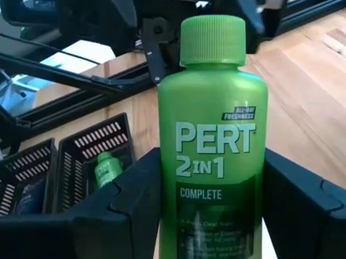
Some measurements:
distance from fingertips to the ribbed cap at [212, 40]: 0.048 m
